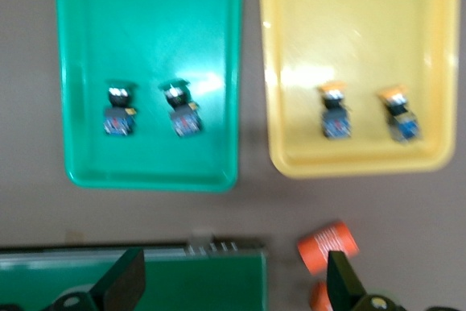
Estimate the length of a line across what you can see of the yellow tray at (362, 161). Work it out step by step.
True size ≈ 26.9 cm
Edge pixels: (264, 64), (458, 64)
Apparent size = 458 - 264 = 194 px
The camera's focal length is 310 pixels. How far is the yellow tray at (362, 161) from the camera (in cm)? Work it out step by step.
Distance = focal length × true size / apparent size = 310 × 26.9 / 194 = 43.0 cm
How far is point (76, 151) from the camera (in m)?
0.459
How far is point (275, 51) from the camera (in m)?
0.431
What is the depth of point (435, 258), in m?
0.497
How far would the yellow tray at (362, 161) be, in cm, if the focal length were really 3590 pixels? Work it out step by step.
Distance = focal length × true size / apparent size = 3590 × 26.9 / 194 = 497.8 cm
